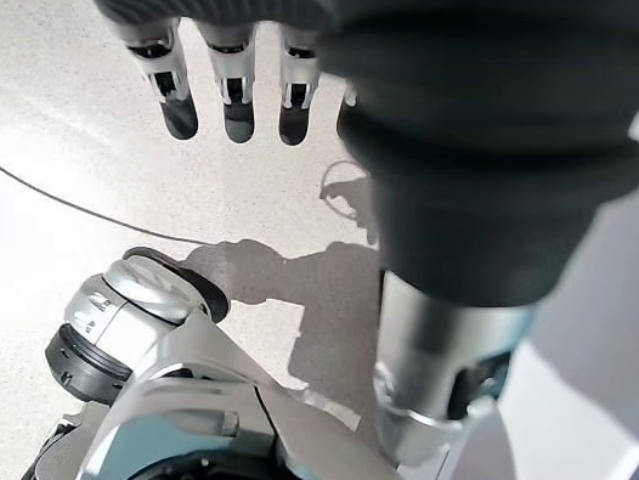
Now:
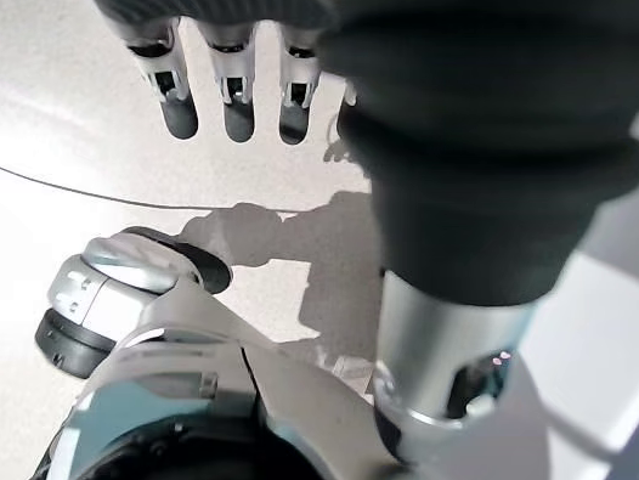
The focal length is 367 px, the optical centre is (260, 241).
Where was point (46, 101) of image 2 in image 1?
[74, 120]
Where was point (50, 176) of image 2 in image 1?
[66, 191]
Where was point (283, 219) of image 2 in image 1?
[285, 260]
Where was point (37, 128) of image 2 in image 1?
[61, 144]
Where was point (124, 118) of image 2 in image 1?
[146, 145]
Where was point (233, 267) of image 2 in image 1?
[232, 301]
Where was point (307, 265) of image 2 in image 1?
[302, 308]
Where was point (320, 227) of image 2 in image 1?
[320, 270]
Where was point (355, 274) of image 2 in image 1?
[350, 320]
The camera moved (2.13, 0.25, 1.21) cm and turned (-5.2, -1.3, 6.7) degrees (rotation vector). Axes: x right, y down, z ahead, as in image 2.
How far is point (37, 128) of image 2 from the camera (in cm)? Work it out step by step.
Same point in image 1: (61, 144)
Lens distortion: small
With the camera's turn undone = (61, 144) rotated by (5.2, 1.3, -6.7) degrees = (55, 133)
Parallax in x = 55 − 37 = 18 px
Pixels from centre = 55 − 260 = -205 px
Depth = (focal length × move right − pixels from centre × move ahead) ÷ parallax = (367 × 2.13 − (-205) × 1.21) ÷ 18 = (781.71 − (-248.05)) ÷ 18 = 1029.76 ÷ 18 = 57.2 cm
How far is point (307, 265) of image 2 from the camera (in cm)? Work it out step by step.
Same point in image 1: (302, 308)
Lens distortion: small
With the camera's turn undone = (302, 308) rotated by (5.2, 1.3, -6.7) degrees = (315, 269)
Parallax in x = 315 − 307 = 8 px, too small to triangulate
Depth by eye ≈ 69.3 cm
